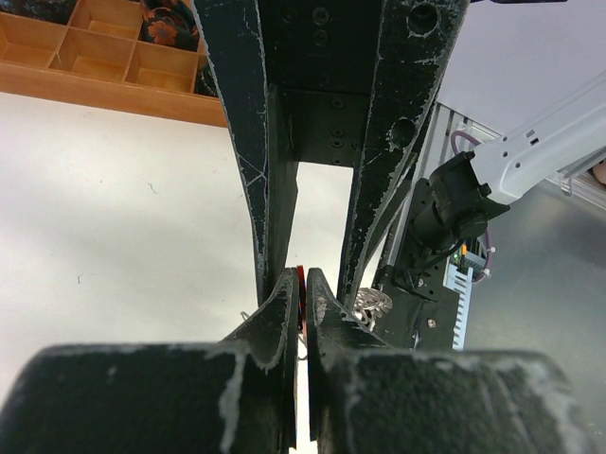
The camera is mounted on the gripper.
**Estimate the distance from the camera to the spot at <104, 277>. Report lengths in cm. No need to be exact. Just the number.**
40

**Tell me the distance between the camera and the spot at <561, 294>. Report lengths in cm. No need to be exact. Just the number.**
57

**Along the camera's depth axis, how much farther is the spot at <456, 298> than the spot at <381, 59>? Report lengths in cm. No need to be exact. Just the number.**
40

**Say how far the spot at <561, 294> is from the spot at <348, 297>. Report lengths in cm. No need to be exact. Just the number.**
57

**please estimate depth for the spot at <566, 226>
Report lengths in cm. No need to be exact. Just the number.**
64

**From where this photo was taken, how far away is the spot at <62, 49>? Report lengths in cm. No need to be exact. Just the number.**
47

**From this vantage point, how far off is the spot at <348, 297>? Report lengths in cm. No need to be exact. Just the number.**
14

